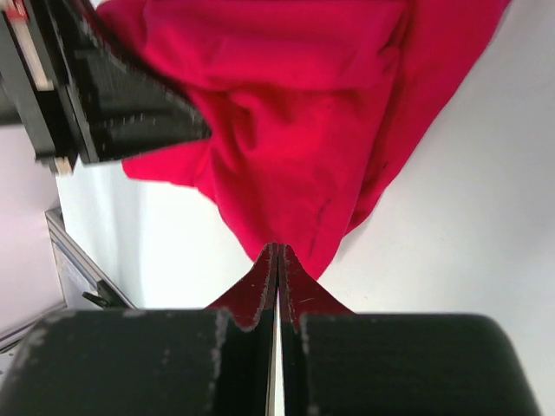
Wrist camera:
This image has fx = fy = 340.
[request] Report the depth value at the surface at (448, 240).
[reply] 196 millimetres
[request] Report the depth value at the surface at (414, 17).
[reply] 156 millimetres
[request] Report the depth value at the surface at (31, 103).
[reply] 169 millimetres
[request] Report the depth value at the surface at (519, 181).
[reply] 165 millimetres
[request] Report the depth value at the surface at (403, 304).
[reply] 229 millimetres
[request] Report the depth value at the surface at (133, 113).
[reply] 212 millimetres
